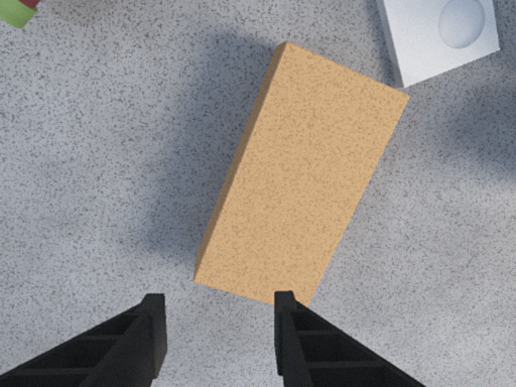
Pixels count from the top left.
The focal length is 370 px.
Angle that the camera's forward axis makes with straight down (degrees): 18
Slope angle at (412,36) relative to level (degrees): 0
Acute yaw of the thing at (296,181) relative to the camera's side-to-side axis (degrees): 68
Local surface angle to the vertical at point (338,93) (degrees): 90
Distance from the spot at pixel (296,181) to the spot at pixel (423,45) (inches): 5.0
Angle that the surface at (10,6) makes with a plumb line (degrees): 46
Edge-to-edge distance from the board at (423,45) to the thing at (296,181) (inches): 0.4
